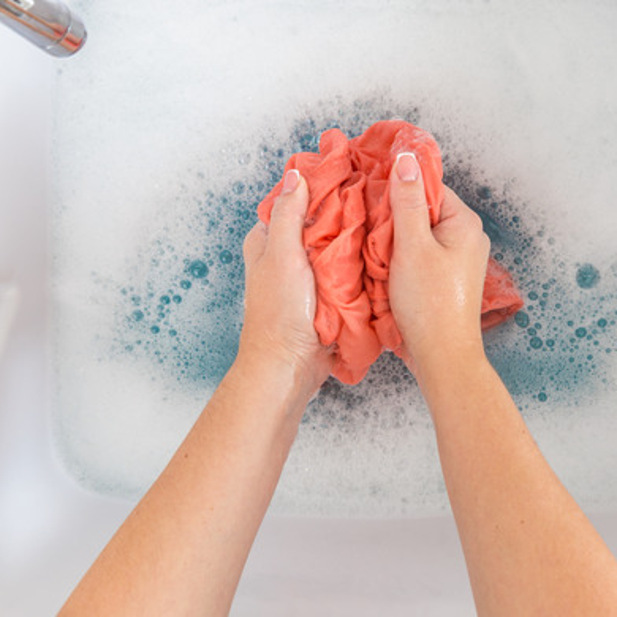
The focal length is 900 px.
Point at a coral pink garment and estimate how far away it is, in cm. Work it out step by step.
Pixel: (369, 239)
Opposite edges: (356, 138), (366, 372)
Apparent size = √((366 − 356)² + (372 − 138)²) = 234 px
True size ≈ 13.5 cm
Depth = focal length × true size / apparent size = 900 × 13.5 / 234 = 51.9 cm
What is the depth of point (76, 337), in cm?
59.3
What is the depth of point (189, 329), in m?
0.592
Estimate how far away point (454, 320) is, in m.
0.495
